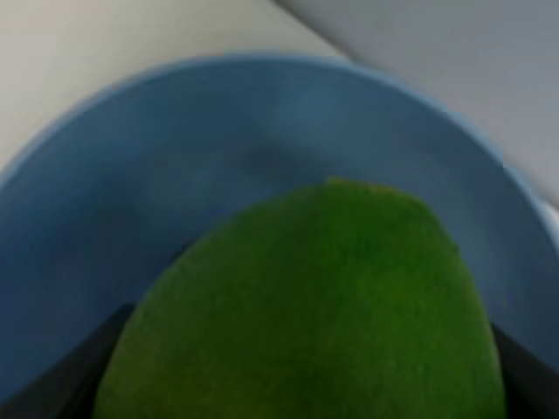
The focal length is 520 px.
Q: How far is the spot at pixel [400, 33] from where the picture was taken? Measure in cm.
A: 27.3
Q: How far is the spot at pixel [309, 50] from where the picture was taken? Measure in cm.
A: 32.9
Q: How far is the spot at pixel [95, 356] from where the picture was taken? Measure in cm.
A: 9.2
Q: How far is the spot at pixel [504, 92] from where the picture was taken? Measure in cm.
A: 24.6
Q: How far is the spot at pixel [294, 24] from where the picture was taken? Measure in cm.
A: 33.1
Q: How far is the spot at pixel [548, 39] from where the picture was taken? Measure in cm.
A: 21.4
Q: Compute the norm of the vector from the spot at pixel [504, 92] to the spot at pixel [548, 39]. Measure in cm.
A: 3.6
